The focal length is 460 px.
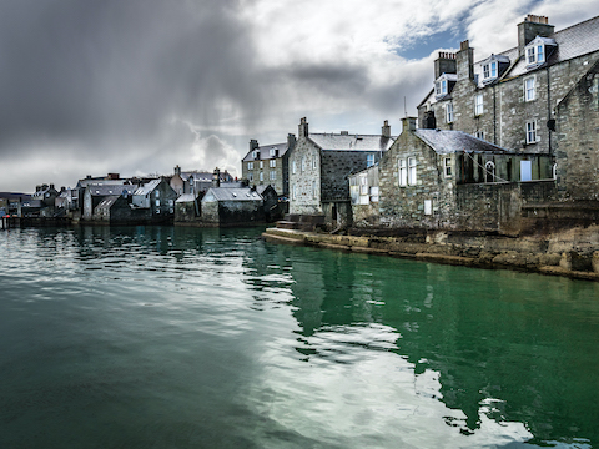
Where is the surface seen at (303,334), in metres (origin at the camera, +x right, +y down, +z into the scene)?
(0.06, 2.55, 10.85)

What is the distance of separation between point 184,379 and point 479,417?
15.2 feet

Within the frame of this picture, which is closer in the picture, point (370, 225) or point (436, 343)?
point (436, 343)

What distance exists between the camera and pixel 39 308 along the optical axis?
44.6 feet

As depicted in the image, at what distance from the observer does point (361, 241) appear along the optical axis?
2894cm

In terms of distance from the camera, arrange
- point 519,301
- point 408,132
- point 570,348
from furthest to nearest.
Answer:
point 408,132 → point 519,301 → point 570,348

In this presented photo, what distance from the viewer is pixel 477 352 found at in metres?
9.80

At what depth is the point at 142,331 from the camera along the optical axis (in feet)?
36.4

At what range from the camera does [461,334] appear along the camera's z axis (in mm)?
11057

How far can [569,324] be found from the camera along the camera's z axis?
39.4 feet

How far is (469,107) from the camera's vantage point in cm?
3521

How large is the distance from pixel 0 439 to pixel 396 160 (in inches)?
1031

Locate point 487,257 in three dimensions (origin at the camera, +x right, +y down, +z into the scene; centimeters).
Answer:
(840, 146, 2201)

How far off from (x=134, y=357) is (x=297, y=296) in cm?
714

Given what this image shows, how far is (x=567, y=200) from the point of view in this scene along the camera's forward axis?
21.3 metres

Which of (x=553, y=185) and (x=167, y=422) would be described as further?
(x=553, y=185)

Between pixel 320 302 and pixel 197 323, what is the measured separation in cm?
420

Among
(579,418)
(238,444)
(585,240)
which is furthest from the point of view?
(585,240)

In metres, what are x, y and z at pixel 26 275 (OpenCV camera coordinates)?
(-13.15, 2.45, 21.00)

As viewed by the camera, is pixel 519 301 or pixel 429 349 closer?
pixel 429 349

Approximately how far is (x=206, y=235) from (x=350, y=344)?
39.9 metres

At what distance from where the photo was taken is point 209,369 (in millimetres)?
8514

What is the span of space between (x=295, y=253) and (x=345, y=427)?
22122 millimetres
